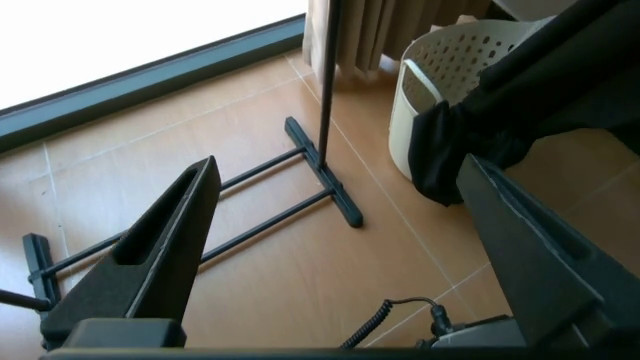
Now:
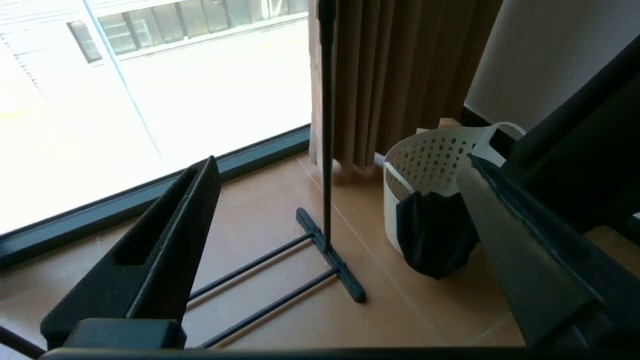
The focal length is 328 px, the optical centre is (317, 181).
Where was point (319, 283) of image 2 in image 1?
[311, 205]
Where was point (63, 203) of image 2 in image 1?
out of view
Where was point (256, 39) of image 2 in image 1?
out of view
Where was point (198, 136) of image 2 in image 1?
[161, 20]
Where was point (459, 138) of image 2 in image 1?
[493, 37]
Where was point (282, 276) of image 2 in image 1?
[267, 195]
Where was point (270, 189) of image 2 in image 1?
[254, 94]
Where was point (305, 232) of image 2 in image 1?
[295, 146]
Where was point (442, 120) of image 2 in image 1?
[462, 17]
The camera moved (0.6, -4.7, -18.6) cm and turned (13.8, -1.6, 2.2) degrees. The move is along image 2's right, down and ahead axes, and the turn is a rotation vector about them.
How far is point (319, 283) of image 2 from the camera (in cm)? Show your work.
Same point in image 1: (311, 205)
Lens distortion: small
With the camera's turn undone = (311, 205) rotated by (-13.8, 1.6, -2.2) degrees = (323, 288)
Parallax in y = 288 − 283 = 5 px, too small to triangulate
Depth by eye ≈ 108.5 cm
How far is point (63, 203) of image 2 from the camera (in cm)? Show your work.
Same point in image 1: out of view, so can't triangulate
Depth by eye ≈ 118.8 cm
